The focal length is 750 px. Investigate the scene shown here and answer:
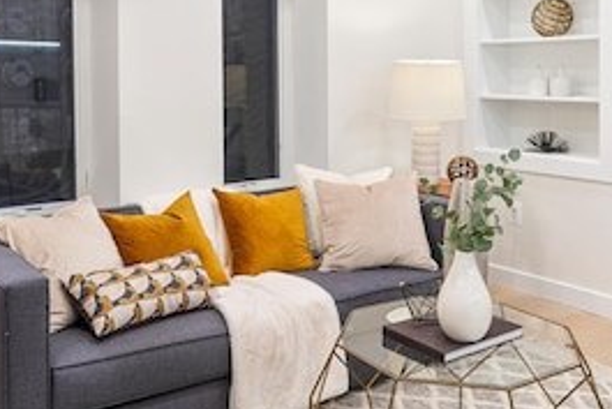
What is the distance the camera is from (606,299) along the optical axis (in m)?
3.81

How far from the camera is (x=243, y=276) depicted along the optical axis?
121 inches

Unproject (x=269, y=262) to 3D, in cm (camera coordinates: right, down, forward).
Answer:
(-15, 22, 312)

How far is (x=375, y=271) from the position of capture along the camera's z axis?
3117 millimetres

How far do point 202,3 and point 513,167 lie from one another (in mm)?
1994

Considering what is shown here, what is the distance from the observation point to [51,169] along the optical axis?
3402mm

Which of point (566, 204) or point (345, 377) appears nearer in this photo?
point (345, 377)

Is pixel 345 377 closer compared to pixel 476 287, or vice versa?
pixel 476 287

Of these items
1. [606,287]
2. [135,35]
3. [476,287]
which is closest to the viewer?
[476,287]

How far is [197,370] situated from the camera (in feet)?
8.10

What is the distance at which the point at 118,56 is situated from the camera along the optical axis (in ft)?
10.5

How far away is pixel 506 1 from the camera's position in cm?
436

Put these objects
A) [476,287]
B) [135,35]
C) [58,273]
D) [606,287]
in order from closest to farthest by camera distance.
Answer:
[476,287], [58,273], [135,35], [606,287]

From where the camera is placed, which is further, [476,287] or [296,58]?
[296,58]

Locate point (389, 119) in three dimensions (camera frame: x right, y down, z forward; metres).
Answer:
(0.47, -0.49, 4.17)

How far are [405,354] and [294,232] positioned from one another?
1161 millimetres

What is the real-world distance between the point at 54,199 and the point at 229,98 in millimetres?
1023

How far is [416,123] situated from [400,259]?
1.19 m

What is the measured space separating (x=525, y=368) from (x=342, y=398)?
1065 mm

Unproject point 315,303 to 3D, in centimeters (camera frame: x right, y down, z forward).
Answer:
(4, 34, 271)

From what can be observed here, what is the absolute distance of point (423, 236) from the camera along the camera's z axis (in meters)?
3.27

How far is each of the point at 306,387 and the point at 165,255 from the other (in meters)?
0.68

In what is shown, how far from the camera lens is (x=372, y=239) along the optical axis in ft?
10.4
